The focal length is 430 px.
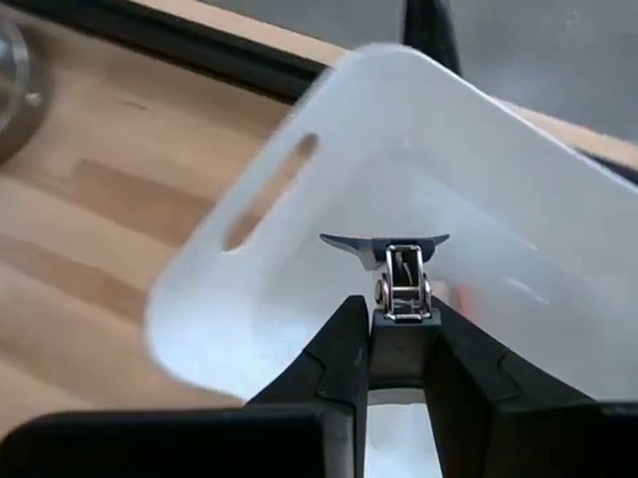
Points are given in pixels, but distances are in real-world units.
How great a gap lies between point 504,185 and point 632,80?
1236 millimetres

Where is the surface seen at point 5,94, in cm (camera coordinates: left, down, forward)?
(16.9, -7.8, 24.7)

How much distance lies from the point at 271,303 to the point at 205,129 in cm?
10.6

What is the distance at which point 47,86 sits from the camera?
0.858 feet

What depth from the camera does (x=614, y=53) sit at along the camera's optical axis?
1088mm

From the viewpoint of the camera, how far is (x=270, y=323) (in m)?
0.21

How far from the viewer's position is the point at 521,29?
3.752ft

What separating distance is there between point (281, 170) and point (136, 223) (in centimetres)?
8.4

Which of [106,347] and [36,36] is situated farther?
[36,36]

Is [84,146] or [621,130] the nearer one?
[84,146]

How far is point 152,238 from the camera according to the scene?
238mm

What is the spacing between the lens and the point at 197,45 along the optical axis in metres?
0.24

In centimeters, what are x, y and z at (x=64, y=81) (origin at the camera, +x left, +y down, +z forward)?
(15.0, -9.3, 26.6)

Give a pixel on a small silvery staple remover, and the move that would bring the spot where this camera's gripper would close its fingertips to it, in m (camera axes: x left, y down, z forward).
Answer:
(402, 274), offset (0.002, -0.011, -0.016)

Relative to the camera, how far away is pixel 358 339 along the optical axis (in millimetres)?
79

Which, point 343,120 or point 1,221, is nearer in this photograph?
point 343,120

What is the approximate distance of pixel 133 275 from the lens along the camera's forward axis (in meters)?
0.23

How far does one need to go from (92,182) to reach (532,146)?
8.93 inches
